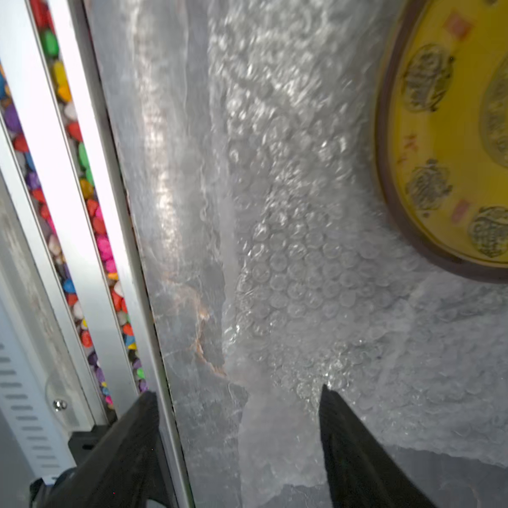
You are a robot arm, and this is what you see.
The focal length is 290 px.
Prompt: Looking down from my wrist, is the bubble wrap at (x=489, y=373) off to my left? Yes or no?
Response: no

Prompt: Depth to the bubble wrap, please. In inches, please. Leave out the unit.
Response: 7.1

